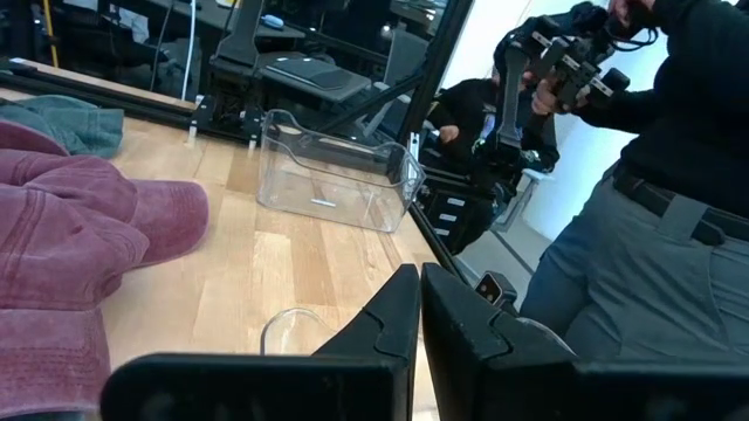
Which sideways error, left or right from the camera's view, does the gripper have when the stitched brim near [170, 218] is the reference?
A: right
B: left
A: right

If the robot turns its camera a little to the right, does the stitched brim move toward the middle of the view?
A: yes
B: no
B: no

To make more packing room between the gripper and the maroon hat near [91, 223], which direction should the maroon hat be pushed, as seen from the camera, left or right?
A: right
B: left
B: left

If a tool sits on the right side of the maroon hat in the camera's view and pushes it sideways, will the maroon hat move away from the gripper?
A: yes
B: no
A: yes

